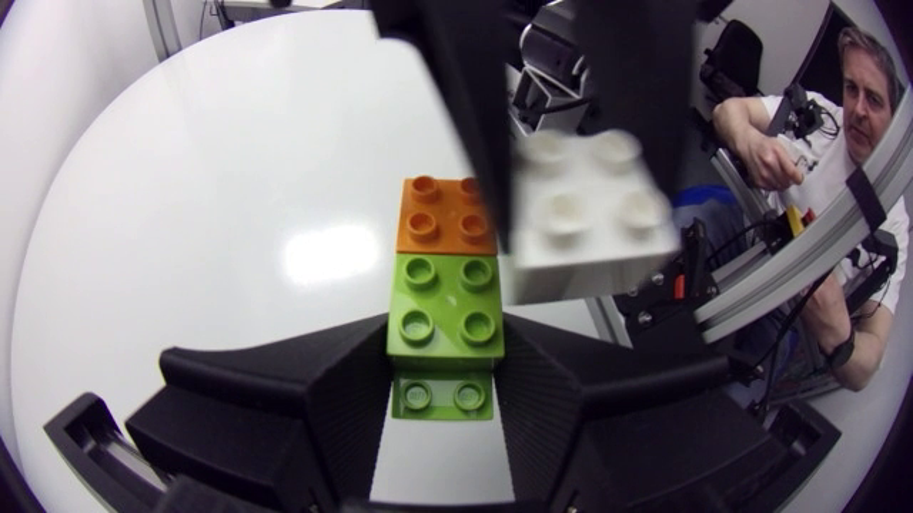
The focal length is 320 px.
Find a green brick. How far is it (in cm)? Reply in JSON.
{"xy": [445, 332], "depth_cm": 9.4}
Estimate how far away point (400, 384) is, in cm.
9.7
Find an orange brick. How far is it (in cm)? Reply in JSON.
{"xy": [445, 225], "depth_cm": 11.1}
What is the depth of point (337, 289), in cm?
26.5
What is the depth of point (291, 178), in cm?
32.4
